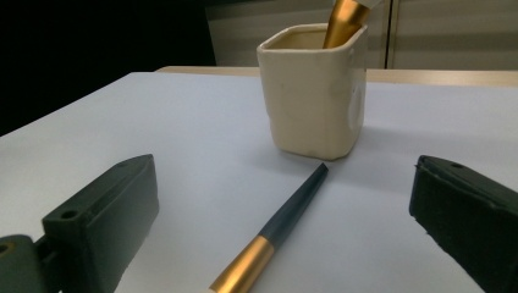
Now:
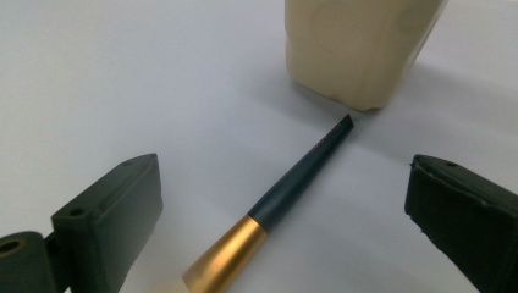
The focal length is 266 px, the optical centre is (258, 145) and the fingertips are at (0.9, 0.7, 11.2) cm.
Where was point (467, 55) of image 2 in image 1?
[400, 117]
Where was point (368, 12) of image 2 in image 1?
[313, 88]
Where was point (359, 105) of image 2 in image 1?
[330, 155]
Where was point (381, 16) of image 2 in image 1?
[320, 89]
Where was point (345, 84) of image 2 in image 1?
[314, 141]
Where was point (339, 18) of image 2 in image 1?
[297, 95]
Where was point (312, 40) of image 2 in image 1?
[285, 114]
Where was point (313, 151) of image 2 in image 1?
[301, 188]
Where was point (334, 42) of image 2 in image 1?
[298, 111]
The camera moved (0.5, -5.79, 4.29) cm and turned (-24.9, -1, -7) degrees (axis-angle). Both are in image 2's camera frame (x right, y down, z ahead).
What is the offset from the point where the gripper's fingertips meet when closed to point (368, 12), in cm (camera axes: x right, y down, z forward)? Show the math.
Match in image 1: (313, 88)
Lens distortion: small
With the camera's turn undone = (313, 88) rotated by (24.9, 1, 7) degrees = (347, -46)
Disparity in y = -46 - 12 = -58 px
Pixels from centre = -46 - 145 = -191 px
Depth = (focal length * move down - pixels from centre * move ahead) / disparity = (266 * (-5.79) - (-191) * 4.29) / (-58) = (-1540.14 - (-819.39)) / (-58) = -720.75 / (-58) = 12.4 cm
Right of the camera = (x - centre x) * depth / focal length = (368 - 258) * 12.4 / 266 = 5.1 cm
Down from the camera = (y - centre y) * depth / focal length = (12 - 145) * 12.4 / 266 = -6.2 cm
Offset = (right, down, depth) - fingertips = (5.1, -6.2, 12.4) - (0.9, 0.7, 11.2) = (4.2, -6.9, 1.2) cm
Would closing now pinch that exact spot? no
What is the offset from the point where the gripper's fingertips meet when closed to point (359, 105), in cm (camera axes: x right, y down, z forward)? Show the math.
Match in image 1: (330, 155)
Lens distortion: small
With the camera's turn undone = (330, 155) rotated by (24.9, 1, 7) degrees = (346, 44)
Disparity in y = 44 - 105 = -61 px
Pixels from centre = 44 - 145 = -101 px
Depth = (focal length * move down - pixels from centre * move ahead) / disparity = (266 * (-5.79) - (-101) * 4.29) / (-61) = (-1540.14 - (-433.29)) / (-61) = -1106.85 / (-61) = 18.1 cm
Right of the camera = (x - centre x) * depth / focal length = (359 - 258) * 18.1 / 266 = 6.9 cm
Down from the camera = (y - centre y) * depth / focal length = (105 - 145) * 18.1 / 266 = -2.7 cm
Offset = (right, down, depth) - fingertips = (6.9, -2.7, 18.1) - (0.9, 0.7, 11.2) = (6.0, -3.4, 6.9) cm
Would closing now pinch that exact spot? no
